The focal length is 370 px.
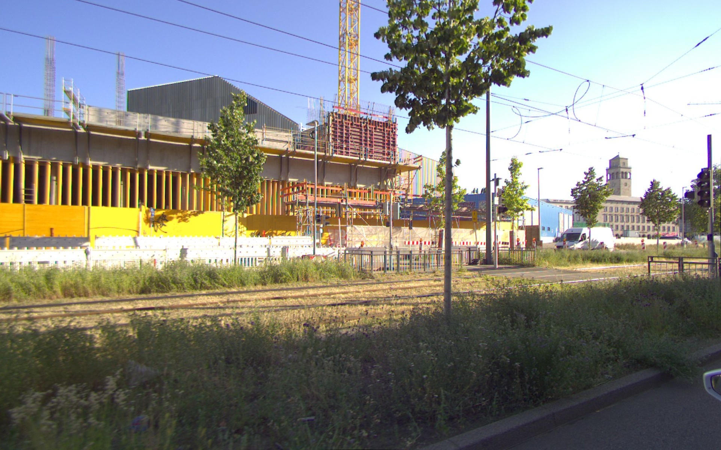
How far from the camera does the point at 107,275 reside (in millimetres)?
9641

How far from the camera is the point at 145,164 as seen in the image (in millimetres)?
24098

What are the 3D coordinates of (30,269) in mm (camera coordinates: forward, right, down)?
(9438, -8503, 1021)

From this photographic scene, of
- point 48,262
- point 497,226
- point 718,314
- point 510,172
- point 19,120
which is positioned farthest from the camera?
point 497,226

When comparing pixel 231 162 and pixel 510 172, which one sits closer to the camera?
pixel 231 162

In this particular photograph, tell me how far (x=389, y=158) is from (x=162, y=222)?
59.7 feet

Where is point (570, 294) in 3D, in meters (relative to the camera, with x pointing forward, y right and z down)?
(7.06, 3.97, 1.22)

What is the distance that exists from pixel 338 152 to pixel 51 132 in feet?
59.2

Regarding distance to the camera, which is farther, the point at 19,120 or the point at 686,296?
the point at 19,120

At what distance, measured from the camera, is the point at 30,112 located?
19927 mm

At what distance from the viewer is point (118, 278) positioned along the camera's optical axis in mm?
10233

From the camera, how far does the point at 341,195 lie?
2660 cm

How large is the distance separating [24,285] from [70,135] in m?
17.5

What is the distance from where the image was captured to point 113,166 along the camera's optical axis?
23997 millimetres

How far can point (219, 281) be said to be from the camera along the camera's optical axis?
11.3m

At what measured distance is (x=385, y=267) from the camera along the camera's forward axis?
14316 millimetres

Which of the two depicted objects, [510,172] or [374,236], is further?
[510,172]

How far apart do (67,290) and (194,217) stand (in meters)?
13.2

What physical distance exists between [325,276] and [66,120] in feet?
61.5

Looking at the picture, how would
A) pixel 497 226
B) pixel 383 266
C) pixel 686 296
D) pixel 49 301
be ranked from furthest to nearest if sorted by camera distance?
pixel 497 226 > pixel 383 266 > pixel 49 301 > pixel 686 296

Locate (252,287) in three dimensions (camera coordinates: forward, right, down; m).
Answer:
(10.58, -3.17, 1.65)

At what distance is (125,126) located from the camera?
870 inches

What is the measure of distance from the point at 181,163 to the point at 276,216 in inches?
284
